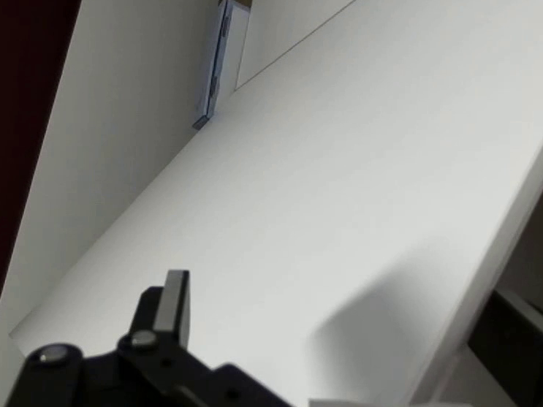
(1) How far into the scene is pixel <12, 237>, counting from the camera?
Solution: 118.5 cm
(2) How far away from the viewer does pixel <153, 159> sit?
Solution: 132.9 cm
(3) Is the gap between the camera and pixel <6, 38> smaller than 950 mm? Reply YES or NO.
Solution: NO
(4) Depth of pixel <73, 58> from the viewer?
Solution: 125.7 cm
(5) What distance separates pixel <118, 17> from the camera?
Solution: 133.9 cm
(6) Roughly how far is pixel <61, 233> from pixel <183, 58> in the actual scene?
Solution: 60.9 cm
